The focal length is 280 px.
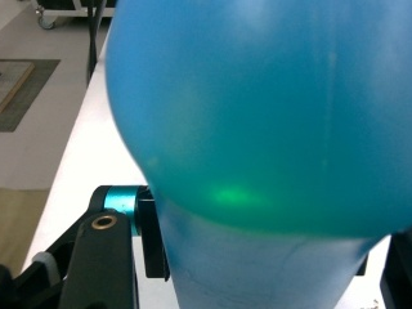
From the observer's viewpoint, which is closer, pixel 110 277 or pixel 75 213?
pixel 110 277

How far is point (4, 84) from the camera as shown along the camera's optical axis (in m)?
1.544

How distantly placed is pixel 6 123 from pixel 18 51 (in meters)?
0.754

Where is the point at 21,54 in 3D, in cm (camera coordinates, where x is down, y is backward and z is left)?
(-64.2, -182.8, 118.7)

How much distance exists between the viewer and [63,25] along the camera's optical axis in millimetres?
2129

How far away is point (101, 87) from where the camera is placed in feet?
1.161

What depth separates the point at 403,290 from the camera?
6.0 centimetres

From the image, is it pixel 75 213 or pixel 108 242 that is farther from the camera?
pixel 75 213

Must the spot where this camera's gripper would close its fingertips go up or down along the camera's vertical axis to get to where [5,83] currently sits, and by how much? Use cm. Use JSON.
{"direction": "up", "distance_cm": 39.7}

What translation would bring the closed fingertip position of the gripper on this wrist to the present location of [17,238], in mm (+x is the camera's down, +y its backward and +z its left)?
(97, -236, 243)

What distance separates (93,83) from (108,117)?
75 millimetres

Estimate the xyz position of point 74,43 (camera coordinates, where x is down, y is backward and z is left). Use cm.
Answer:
(-76.8, -194.9, 90.8)

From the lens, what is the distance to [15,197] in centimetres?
38.1

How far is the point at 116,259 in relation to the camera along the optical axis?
5.8 centimetres

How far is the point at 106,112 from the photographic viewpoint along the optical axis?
32.3 centimetres

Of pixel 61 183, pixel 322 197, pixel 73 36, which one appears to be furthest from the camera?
pixel 73 36

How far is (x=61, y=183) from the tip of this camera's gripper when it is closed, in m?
0.203

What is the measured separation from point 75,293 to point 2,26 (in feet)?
8.858

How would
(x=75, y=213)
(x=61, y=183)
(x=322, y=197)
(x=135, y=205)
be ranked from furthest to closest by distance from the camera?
(x=61, y=183) → (x=75, y=213) → (x=135, y=205) → (x=322, y=197)

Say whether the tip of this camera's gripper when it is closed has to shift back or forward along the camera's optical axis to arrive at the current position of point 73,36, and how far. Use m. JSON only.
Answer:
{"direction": "forward", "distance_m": 1.894}

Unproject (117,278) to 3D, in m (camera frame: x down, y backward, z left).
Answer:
(0.023, -0.053, 0.017)

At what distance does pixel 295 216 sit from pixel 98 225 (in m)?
0.051

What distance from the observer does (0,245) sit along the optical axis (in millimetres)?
341

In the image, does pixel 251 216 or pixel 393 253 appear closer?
pixel 251 216

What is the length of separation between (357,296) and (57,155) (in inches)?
51.23

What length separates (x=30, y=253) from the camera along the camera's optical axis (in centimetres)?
21.2

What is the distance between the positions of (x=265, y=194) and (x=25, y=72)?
1959mm
